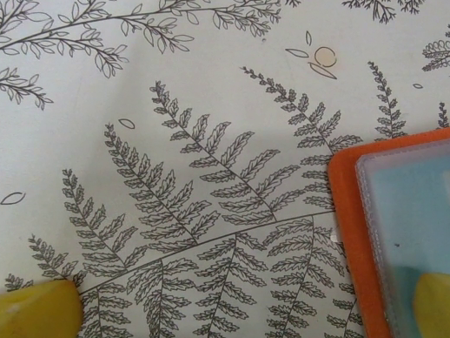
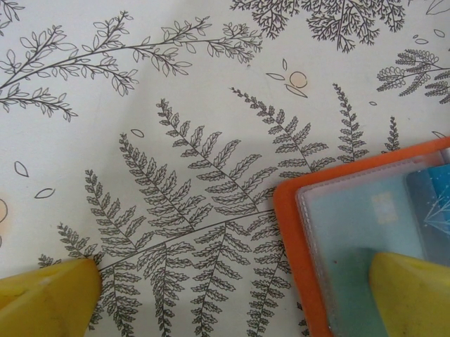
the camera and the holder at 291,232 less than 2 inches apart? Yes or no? No
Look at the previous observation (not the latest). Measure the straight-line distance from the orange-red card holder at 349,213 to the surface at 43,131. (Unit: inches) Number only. 3.8
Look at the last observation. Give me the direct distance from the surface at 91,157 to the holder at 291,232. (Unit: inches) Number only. 3.1
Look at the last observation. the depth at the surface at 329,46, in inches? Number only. 4.6
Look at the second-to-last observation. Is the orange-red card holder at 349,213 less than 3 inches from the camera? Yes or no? No
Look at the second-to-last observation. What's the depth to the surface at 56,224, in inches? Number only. 3.9
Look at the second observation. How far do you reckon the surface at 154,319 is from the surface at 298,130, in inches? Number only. 3.5
